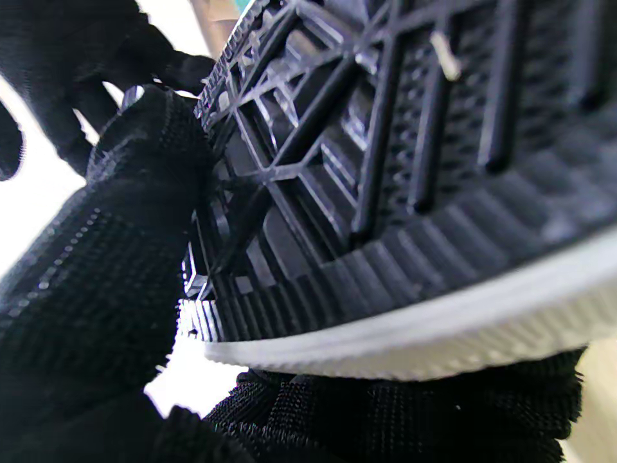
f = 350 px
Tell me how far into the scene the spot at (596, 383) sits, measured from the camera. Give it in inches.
Looks like 10.5in.

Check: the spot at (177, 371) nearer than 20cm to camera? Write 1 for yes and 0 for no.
0

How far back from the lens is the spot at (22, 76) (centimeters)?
I'd say 18.7cm.

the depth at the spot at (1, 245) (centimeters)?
About 56.2cm.

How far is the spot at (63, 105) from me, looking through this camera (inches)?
Looks like 8.1in.

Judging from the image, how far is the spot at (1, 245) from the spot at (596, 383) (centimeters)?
Approximately 79.0cm.

